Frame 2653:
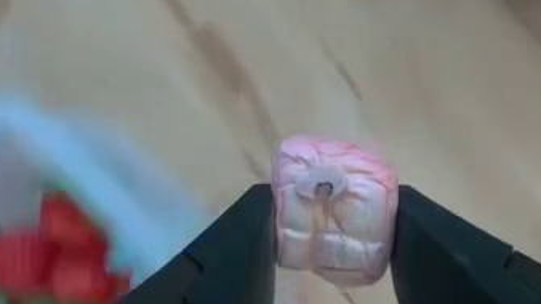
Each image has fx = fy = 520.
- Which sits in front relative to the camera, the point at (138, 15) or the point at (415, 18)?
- Of the point at (138, 15) and the point at (415, 18), the camera is closer to the point at (415, 18).
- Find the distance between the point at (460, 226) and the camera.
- The distance from the camera to the point at (460, 226) is 8.4 centimeters.
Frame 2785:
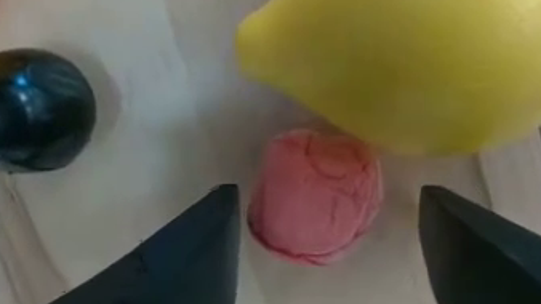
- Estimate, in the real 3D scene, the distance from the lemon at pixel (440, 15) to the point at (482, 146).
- A straight line from the lemon at pixel (440, 15) to the point at (482, 146) would be 2.3 centimeters long.
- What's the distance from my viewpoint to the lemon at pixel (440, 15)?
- Seen from the camera, the lemon at pixel (440, 15) lies at a depth of 7.2 centimeters.
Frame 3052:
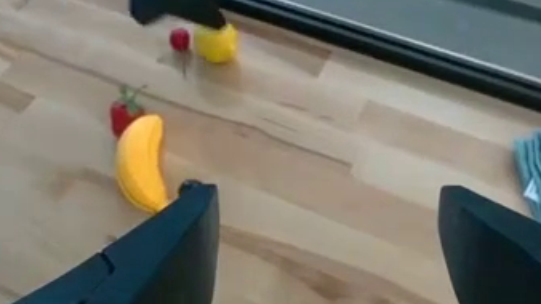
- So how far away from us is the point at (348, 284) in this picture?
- Along the camera's viewing axis, the point at (348, 284) is 41.4 centimeters out.
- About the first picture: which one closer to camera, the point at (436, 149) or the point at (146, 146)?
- Of the point at (436, 149) and the point at (146, 146), the camera is closer to the point at (436, 149).
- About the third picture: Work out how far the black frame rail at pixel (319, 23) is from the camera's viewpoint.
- The black frame rail at pixel (319, 23) is at a depth of 54.4 centimeters.
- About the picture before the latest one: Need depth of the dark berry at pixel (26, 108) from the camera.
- The depth of the dark berry at pixel (26, 108) is 9.7 centimeters.
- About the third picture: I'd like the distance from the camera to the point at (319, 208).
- The estimated depth of the point at (319, 208) from the camera is 44.9 centimeters.
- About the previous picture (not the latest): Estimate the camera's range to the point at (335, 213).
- Relative to the camera, the point at (335, 213) sits at a depth of 9.4 centimeters.
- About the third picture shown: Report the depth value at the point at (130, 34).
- The distance from the camera to the point at (130, 34) is 56.7 centimeters.
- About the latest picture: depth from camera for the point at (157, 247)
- The range from the camera to the point at (157, 247) is 7.8 centimeters.
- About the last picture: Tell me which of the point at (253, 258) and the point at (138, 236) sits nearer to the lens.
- When the point at (253, 258) and the point at (138, 236) are compared by distance to the camera, the closer is the point at (138, 236).
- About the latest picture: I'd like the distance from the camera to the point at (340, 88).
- Measured from the camera, the point at (340, 88) is 51.4 centimeters away.
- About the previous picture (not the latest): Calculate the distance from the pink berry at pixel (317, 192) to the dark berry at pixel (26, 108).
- A straight line from the pink berry at pixel (317, 192) to the dark berry at pixel (26, 108) would be 5.5 centimeters long.
